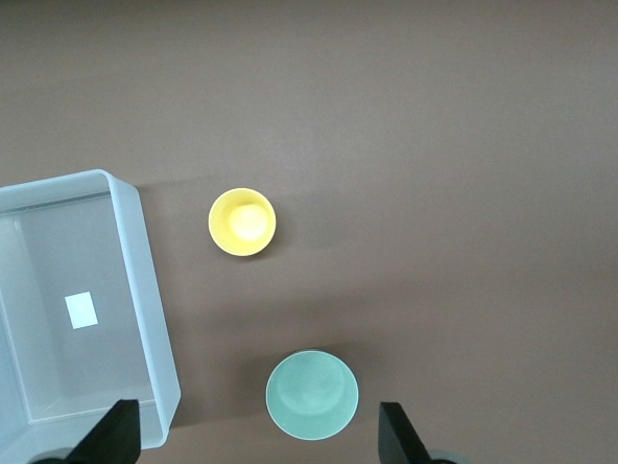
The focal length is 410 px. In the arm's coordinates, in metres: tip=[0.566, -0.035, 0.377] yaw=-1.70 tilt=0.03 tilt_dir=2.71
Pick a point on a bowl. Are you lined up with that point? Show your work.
Bowl: pixel (313, 395)
Going straight down, the gripper lands at: (282, 268)
Error right in the picture ≈ 0.040 m
Error up in the picture ≈ -0.176 m
Picture right, in the arm's axes = (cos(yaw), sin(yaw)) = (cos(-1.70), sin(-1.70)) = (-0.129, -0.992)
Picture up, in the arm's axes = (-sin(yaw), cos(yaw)) = (0.992, -0.129)
Move = error right × picture right + error up × picture up = 0.040 × (-0.129, -0.992) + (-0.176) × (0.992, -0.129) = (-0.180, -0.017) m
New position = tip + move = (0.566, -0.035) + (-0.180, -0.017) = (0.386, -0.052) m
Distance to move = √((-0.180)² + (-0.017)²) = 0.181 m
Lined up (within 0.02 m)? 0.181 ≥ 0.02, so no
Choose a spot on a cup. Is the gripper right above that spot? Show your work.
Cup: pixel (242, 222)
Going straight down, the gripper lands at: (282, 268)
Error right in the picture ≈ -0.050 m
Error up in the picture ≈ 0.064 m
Picture right, in the arm's axes = (cos(yaw), sin(yaw)) = (cos(-1.70), sin(-1.70)) = (-0.129, -0.992)
Picture up, in the arm's axes = (-sin(yaw), cos(yaw)) = (0.992, -0.129)
Move = error right × picture right + error up × picture up = -0.050 × (-0.129, -0.992) + 0.064 × (0.992, -0.129) = (0.070, 0.041) m
New position = tip + move = (0.566, -0.035) + (0.070, 0.041) = (0.636, 0.006) m
Distance to move = √(0.070² + 0.041²) = 0.081 m
Lined up (within 0.02 m)? 0.081 ≥ 0.02, so no
